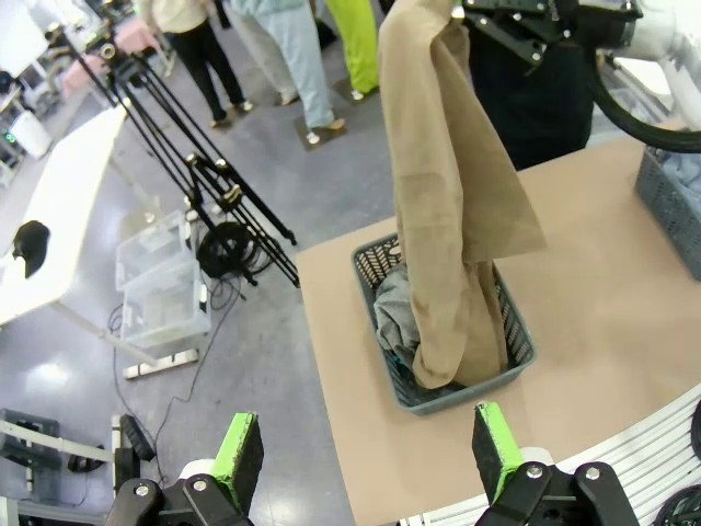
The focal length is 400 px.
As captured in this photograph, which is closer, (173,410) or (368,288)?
(368,288)

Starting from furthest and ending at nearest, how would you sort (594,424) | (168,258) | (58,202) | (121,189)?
(121,189)
(168,258)
(58,202)
(594,424)

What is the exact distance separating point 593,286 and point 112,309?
2.359 meters

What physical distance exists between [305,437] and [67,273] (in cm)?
107.4

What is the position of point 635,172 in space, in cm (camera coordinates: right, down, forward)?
(68.2, -22.8, 75.0)

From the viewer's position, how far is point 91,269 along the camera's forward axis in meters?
2.295

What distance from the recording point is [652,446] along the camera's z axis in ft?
1.669

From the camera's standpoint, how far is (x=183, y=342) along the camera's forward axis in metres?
1.812

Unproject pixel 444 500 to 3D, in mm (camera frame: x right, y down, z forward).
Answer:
(158, 378, 564)

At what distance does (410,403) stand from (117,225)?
2.526 metres

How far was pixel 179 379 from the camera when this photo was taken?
174.0 cm

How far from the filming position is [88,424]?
5.713 feet

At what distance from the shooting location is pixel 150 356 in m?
1.819

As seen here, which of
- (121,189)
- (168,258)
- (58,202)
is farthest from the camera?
(121,189)

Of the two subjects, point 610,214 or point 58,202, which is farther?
point 58,202

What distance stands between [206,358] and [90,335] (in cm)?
92.5

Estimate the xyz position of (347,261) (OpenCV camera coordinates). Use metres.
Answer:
(0.000, -0.015, 0.816)

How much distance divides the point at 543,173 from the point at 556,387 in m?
0.471

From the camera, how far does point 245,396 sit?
1.618 metres

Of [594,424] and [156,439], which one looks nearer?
[594,424]

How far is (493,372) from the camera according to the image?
0.583 m

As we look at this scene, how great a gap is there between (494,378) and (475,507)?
224mm

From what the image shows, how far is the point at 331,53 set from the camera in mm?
2594
